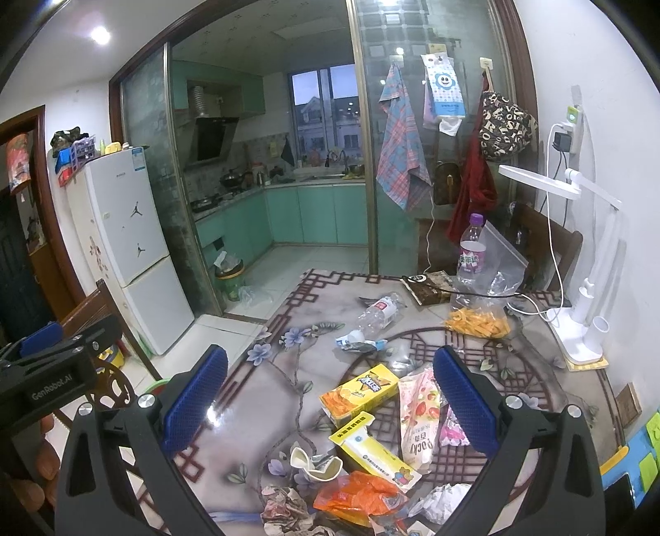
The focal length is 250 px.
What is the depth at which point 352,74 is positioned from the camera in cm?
237.0

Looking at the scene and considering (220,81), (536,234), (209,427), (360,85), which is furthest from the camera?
(220,81)

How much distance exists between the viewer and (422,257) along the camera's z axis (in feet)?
4.062

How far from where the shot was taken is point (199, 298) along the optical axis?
1.947 metres

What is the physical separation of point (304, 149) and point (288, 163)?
10.97 inches

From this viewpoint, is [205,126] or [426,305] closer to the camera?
[426,305]

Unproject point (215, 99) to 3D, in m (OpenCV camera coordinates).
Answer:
(-1.405, -2.159, 2.278)

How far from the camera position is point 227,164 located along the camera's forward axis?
274.6cm

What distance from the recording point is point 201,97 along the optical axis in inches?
74.37

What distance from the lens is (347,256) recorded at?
8.727 ft

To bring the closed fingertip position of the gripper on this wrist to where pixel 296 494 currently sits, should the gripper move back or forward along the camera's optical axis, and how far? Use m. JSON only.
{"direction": "forward", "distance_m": 0.119}

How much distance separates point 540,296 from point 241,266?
6.774 ft

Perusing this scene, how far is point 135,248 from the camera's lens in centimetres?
128.8

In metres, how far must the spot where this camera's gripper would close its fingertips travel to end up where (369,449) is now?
0.259

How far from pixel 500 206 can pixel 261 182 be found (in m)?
2.653

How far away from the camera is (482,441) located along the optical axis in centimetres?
6.3

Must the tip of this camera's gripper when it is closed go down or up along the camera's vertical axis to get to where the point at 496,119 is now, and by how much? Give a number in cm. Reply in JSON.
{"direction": "up", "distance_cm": 61.5}

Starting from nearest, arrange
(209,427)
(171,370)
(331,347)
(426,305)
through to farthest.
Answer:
1. (209,427)
2. (331,347)
3. (426,305)
4. (171,370)

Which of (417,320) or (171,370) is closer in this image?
(417,320)

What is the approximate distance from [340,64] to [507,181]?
275.4 cm

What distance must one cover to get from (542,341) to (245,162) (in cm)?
360.6

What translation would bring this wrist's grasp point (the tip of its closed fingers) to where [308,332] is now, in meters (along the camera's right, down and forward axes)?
(-0.054, 0.092, 0.462)

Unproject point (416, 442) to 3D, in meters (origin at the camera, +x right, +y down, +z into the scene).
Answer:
(0.117, 0.225, 0.279)

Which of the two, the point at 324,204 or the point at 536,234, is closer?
the point at 536,234

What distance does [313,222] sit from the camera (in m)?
2.846

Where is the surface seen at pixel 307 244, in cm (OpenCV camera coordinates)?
(-28.5, -39.7, 301.9)

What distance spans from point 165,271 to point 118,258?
0.425 meters
